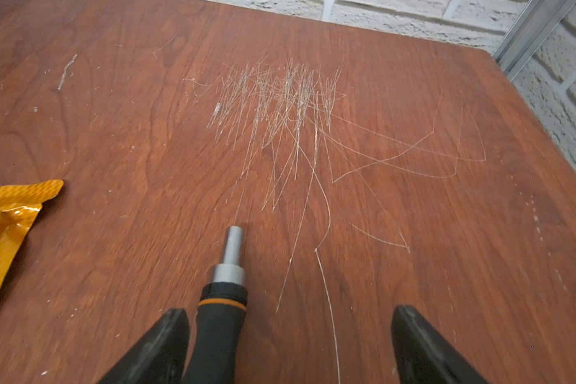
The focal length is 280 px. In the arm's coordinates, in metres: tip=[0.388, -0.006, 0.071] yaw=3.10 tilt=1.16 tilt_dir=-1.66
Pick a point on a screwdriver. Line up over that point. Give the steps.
Screwdriver: at (220, 330)
Spot straight below the gripper: (281, 353)
Offset right in the image ≈ -0.029 m
Offset up in the image ≈ 0.004 m
Image right, in the arm's axes = (cos(yaw), sin(yaw)) = (cos(3.10), sin(3.10)) = (-0.999, 0.042)
Image up, in the arm's axes = (-sin(yaw), cos(yaw)) = (-0.042, -0.999)
Move = offset right · image right + offset up · image up = -0.029 · (-0.999, 0.042) + 0.004 · (-0.042, -0.999) = (0.029, -0.005) m
Goal = tip + move = (0.388, -0.006) + (0.029, -0.005) = (0.417, -0.011) m
Length of the move = √(0.029² + (-0.005)²) = 0.029 m
Lined up already (within 0.02 m)? 0.029 ≥ 0.02, so no
